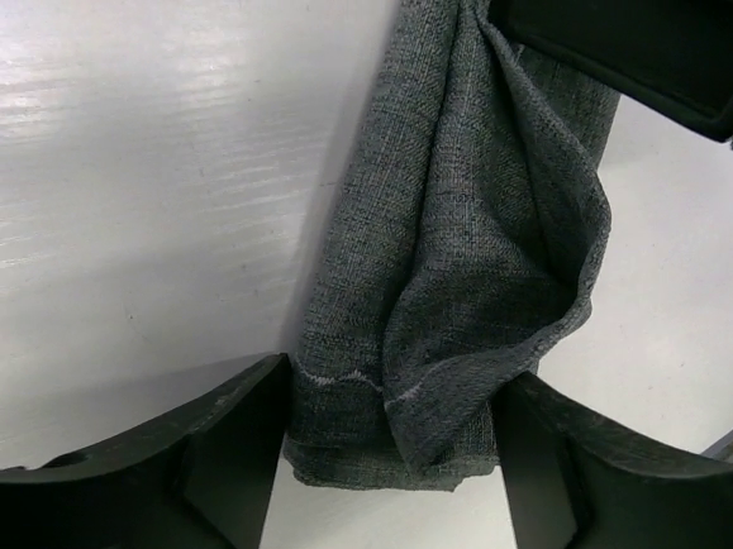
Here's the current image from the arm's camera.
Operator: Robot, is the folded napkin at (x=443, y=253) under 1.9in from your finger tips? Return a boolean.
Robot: true
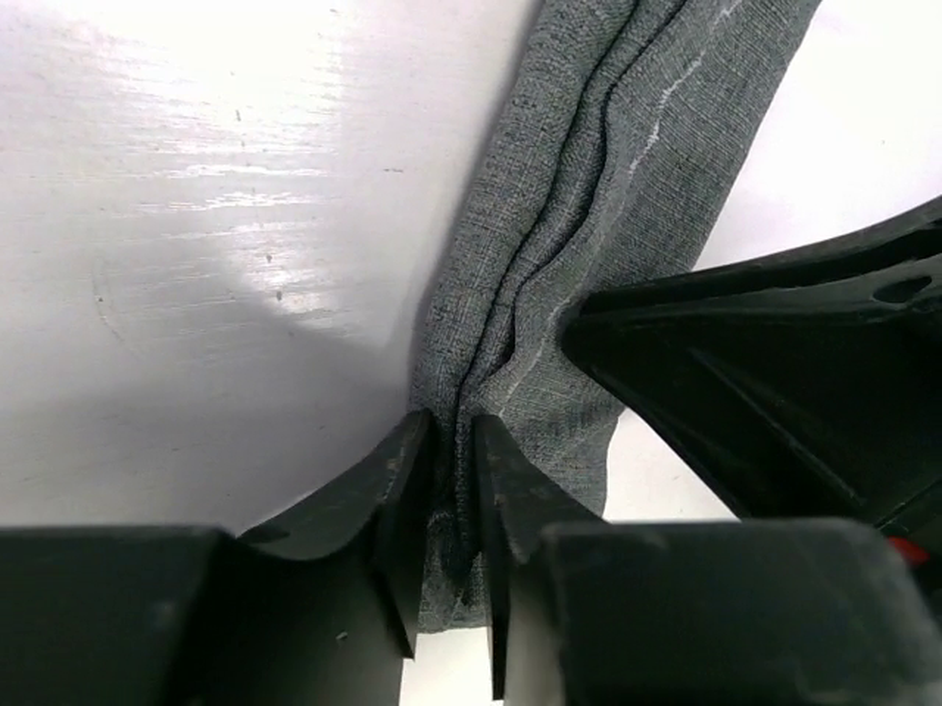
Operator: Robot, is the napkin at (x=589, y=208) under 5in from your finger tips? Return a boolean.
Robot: true
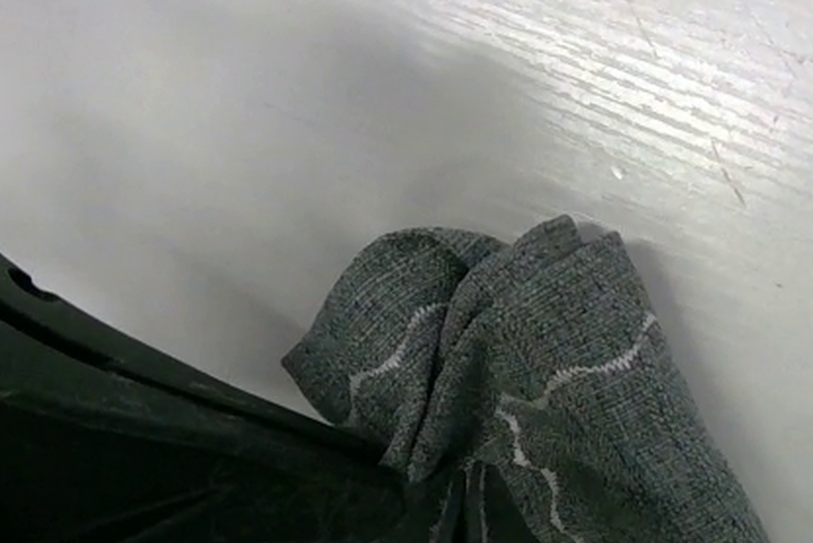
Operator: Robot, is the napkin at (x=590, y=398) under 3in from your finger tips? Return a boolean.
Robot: true
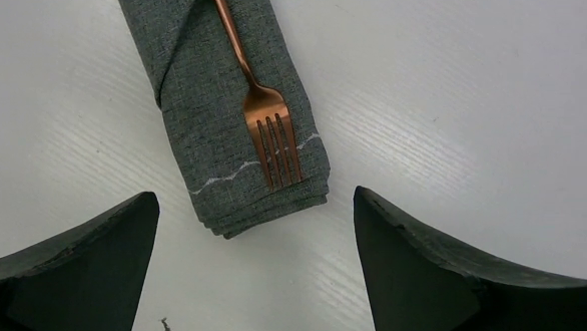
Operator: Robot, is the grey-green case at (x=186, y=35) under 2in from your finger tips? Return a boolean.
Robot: false
